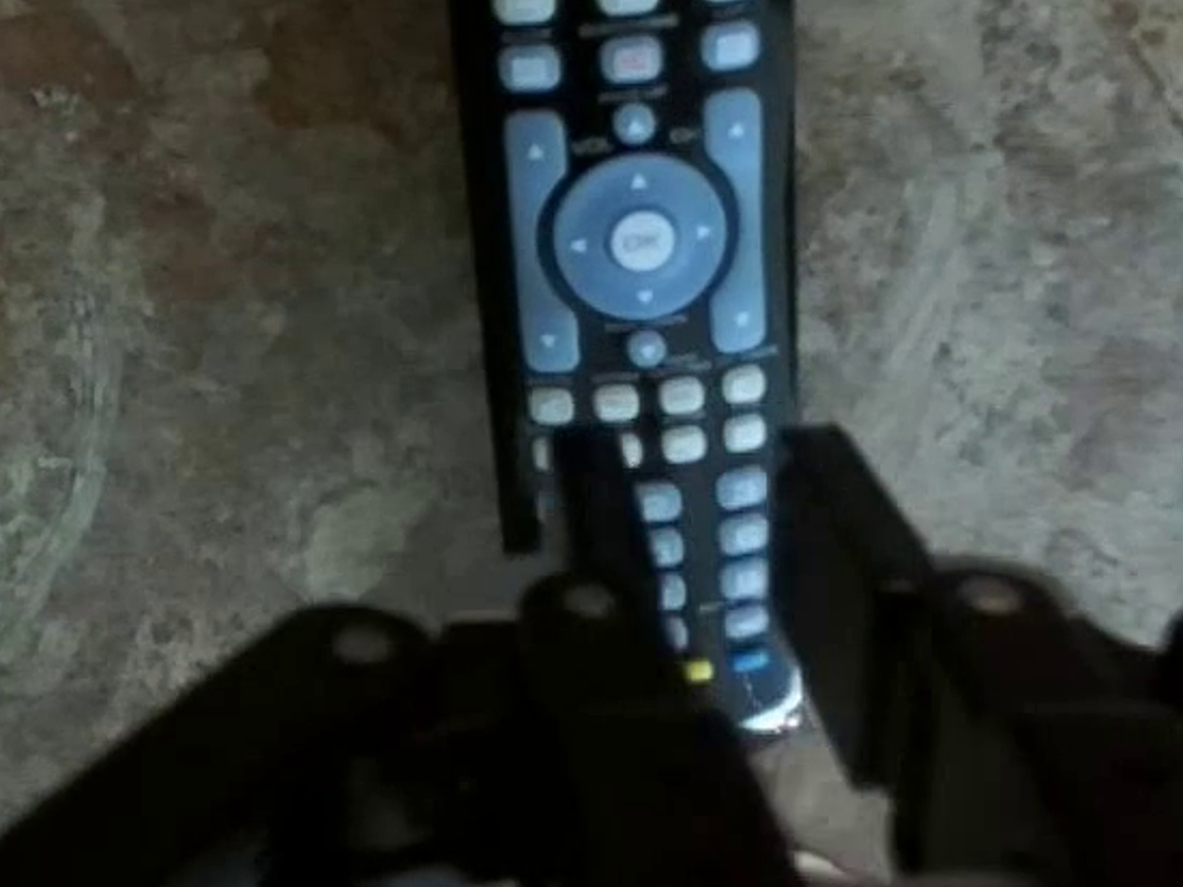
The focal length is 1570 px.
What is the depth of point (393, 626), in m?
0.12
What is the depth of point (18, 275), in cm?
25.4
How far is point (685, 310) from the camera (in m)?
0.20
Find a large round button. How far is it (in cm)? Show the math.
Pixel: (640, 224)
Edges: (560, 266), (723, 205)
Span in pixels = √((723 - 560)² + (266 - 205)²) = 174 px
Physical span ≈ 2.2 cm
Depth = focal length × physical span / span in pixels = 1570 × 2.2 / 174 = 19.9 cm
